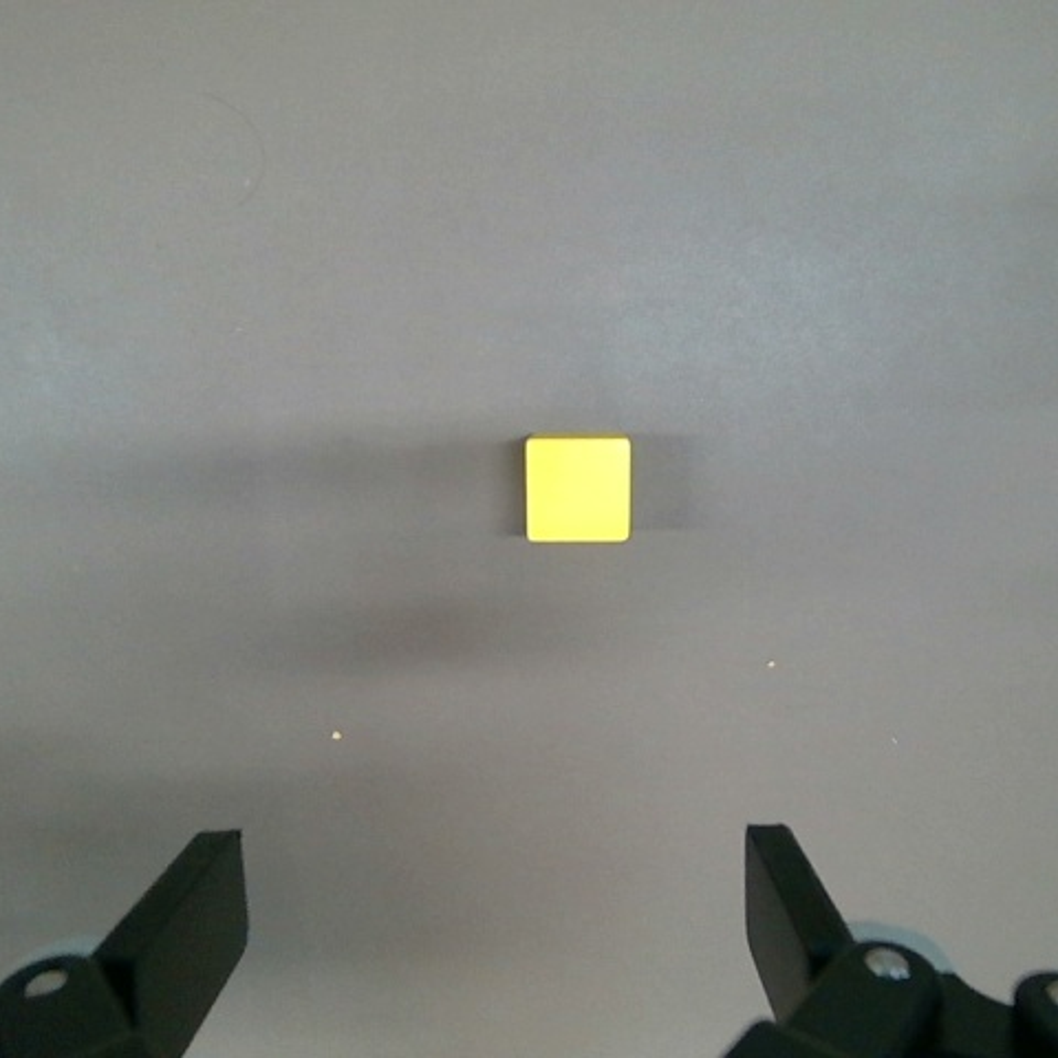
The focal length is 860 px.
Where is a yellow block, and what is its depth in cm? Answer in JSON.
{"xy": [578, 474], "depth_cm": 40.4}
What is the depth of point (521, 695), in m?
0.475
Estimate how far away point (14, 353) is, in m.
0.456
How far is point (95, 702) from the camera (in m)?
0.488
